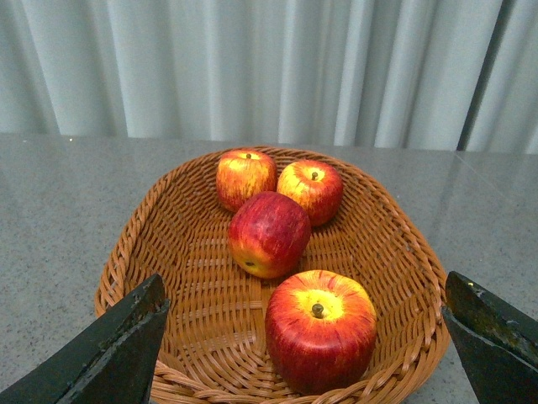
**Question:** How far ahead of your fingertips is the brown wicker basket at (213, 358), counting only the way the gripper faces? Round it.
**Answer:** Around 7 cm forward.

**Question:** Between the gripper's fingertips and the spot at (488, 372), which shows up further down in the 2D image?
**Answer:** In the 2D image, the spot at (488, 372) appears further down.

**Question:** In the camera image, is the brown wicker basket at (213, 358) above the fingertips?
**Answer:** No.

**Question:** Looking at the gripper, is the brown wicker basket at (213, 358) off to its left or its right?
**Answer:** Left for the brown wicker basket at (213, 358).

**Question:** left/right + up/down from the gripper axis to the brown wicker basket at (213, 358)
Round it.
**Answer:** It's 5 cm left and 14 cm down.

